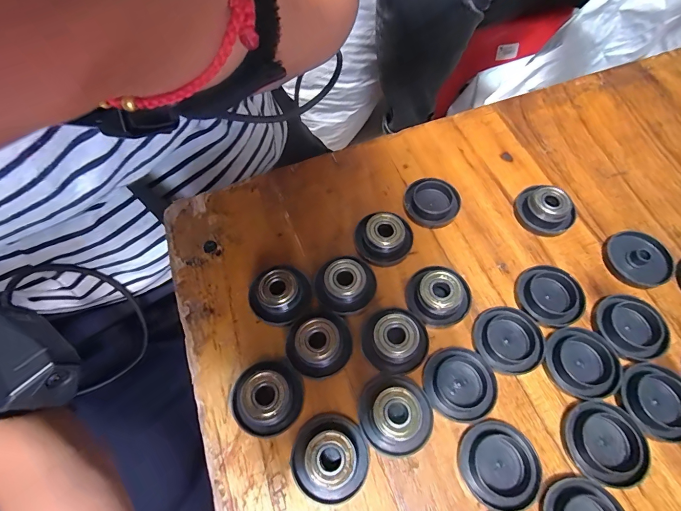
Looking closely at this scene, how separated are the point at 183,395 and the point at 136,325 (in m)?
0.080

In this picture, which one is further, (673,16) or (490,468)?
(673,16)

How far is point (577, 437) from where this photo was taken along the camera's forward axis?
0.159 metres

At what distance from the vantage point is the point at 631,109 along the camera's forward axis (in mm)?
256

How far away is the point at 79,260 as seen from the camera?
27.2 cm

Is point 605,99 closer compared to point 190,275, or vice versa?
point 190,275

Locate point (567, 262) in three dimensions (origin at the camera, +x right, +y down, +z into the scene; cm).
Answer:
(12.5, 0.4, 20.1)

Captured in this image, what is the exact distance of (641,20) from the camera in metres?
0.525

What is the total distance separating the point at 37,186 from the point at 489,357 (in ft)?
0.805

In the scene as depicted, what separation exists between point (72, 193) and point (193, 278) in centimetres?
8.6

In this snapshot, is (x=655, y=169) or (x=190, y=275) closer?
(x=190, y=275)

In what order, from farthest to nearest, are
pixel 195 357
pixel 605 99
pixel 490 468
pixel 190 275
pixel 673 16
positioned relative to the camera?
pixel 673 16, pixel 605 99, pixel 190 275, pixel 195 357, pixel 490 468

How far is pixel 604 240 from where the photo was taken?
0.678ft

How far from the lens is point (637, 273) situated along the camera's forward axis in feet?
0.638

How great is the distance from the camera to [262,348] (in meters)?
0.185

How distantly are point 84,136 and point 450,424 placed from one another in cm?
23.0

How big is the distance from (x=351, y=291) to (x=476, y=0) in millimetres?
411

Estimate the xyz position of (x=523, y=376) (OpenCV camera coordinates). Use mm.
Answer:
(88, 58, 174)

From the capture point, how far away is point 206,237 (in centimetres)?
21.4

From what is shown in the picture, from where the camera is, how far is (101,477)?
0.645 ft

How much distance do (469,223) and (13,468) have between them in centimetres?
27.7

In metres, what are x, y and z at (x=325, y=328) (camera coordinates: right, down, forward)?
(-0.007, 0.035, 0.173)

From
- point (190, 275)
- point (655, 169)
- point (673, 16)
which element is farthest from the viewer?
point (673, 16)
